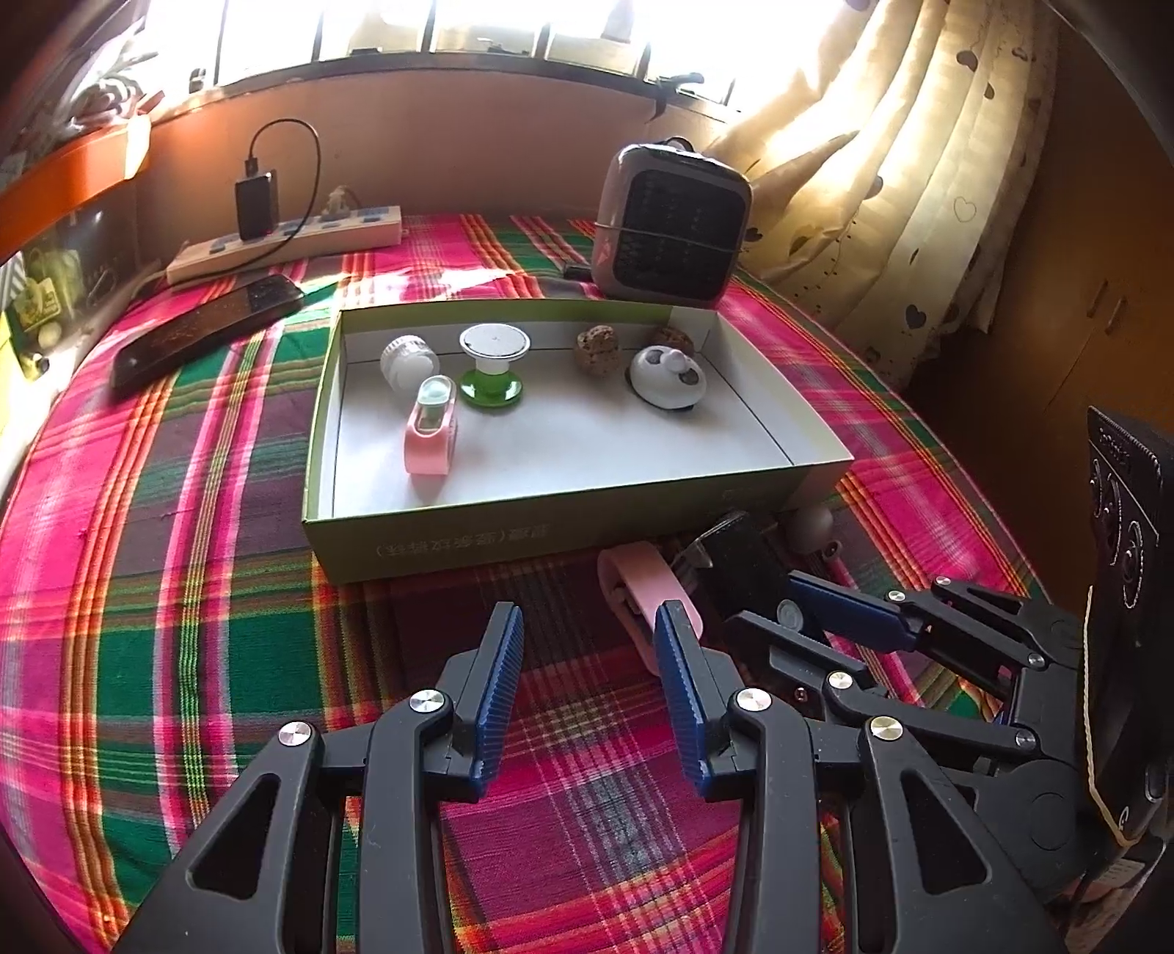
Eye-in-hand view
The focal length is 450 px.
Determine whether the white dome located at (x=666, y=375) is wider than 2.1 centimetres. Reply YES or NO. YES
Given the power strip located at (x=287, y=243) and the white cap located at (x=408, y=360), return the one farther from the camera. The power strip lies farther out.
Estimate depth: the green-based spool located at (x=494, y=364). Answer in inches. 8.0 inches or so.
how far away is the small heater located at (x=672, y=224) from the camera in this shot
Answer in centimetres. I'd estimate 28.9 centimetres.
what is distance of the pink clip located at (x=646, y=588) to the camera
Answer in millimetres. 146 millimetres from the camera.
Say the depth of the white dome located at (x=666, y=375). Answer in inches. Estimated at 9.5 inches.
